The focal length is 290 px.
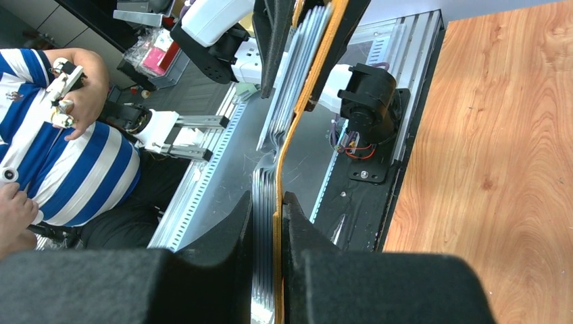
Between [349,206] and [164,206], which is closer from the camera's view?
[349,206]

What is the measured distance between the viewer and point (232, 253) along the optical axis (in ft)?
0.24

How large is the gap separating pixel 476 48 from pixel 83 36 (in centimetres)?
417.9

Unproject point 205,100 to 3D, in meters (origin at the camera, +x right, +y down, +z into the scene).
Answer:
(-0.725, -0.557, 2.695)

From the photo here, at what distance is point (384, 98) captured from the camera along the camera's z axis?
429 mm

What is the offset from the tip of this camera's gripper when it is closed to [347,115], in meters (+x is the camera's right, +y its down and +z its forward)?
(0.107, -0.090, 0.312)

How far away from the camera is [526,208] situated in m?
0.37

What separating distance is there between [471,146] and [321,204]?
0.848ft

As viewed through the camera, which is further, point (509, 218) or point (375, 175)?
point (375, 175)

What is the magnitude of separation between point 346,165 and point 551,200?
291 mm

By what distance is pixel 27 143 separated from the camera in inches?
31.13

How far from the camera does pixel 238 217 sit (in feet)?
0.35

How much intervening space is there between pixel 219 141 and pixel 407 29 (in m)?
0.54

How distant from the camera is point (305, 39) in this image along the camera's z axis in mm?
117

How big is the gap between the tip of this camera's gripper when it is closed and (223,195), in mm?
583

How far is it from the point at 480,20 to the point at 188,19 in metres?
0.53

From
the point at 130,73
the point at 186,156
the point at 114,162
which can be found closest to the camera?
the point at 186,156

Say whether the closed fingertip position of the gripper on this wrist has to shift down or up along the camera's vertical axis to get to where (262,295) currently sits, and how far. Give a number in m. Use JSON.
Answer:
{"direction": "down", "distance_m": 0.030}

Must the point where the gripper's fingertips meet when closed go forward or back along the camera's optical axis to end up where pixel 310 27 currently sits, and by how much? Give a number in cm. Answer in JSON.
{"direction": "back", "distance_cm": 3.2}

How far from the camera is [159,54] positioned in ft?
10.38

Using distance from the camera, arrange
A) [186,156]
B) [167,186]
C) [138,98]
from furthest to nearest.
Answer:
[138,98] > [167,186] > [186,156]

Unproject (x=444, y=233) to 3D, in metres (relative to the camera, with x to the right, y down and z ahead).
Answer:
(0.226, 0.103, 0.406)

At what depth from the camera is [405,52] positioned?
0.60 m

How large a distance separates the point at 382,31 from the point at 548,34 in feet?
0.98

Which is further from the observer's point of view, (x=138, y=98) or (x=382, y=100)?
(x=138, y=98)

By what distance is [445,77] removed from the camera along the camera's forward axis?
1.721ft

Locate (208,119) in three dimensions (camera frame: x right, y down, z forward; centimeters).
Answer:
(-22.8, -12.4, 87.8)
